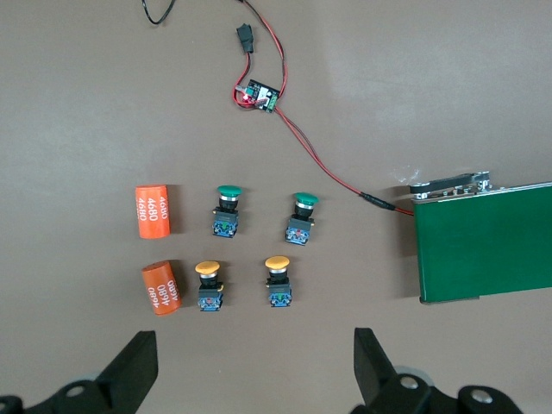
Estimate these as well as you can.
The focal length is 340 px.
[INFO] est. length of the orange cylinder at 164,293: 0.086 meters
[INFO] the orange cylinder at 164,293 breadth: 0.043 meters
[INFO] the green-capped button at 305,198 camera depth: 0.510 meters
